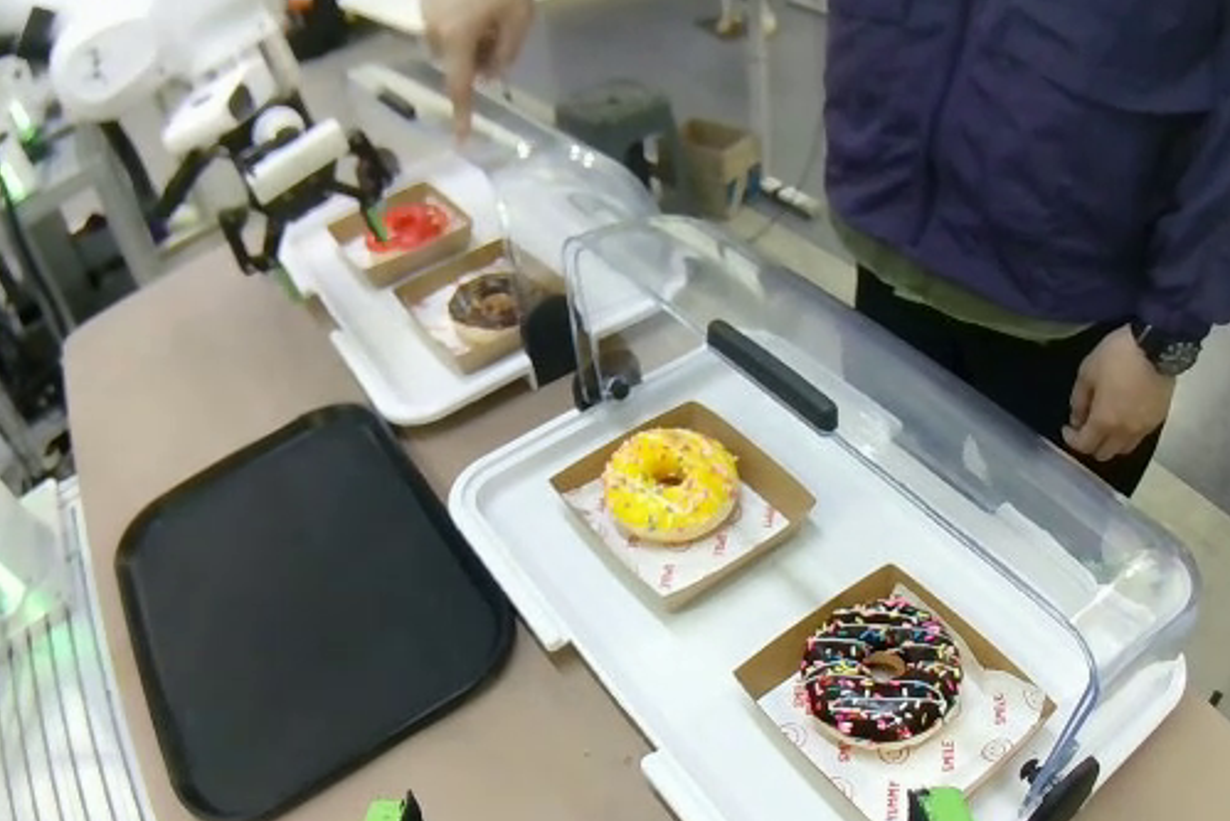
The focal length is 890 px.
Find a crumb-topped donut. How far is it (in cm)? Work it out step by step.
Location: (883, 666)
Opposite edges: (807, 692), (961, 657)
Span in the image = √((961 − 807)² + (692 − 657)²) = 158 px
Real span ≈ 9.1 cm
Distance from the camera = focal length × real span ÷ span in the image = 890 × 9.1 ÷ 158 = 51.3 cm
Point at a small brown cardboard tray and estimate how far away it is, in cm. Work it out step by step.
Location: (676, 575)
Opposite edges: (603, 551), (760, 448)
Span in the image = √((760 − 603)² + (551 − 448)²) = 188 px
Real span ≈ 13.1 cm
Distance from the camera = focal length × real span ÷ span in the image = 890 × 13.1 ÷ 188 = 62.0 cm
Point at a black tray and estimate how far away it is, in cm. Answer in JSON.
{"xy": [314, 610], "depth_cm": 59.5}
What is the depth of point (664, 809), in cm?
48.9
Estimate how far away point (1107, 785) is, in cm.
47.5
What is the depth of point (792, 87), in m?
2.797
